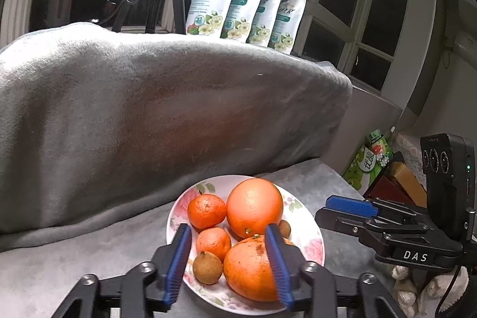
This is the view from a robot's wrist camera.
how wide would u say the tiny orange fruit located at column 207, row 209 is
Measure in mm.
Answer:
39 millimeters.
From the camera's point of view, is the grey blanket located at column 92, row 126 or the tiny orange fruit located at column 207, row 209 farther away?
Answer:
The tiny orange fruit.
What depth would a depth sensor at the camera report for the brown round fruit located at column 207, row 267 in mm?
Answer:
156 millimeters.
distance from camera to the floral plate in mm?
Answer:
228 millimeters.
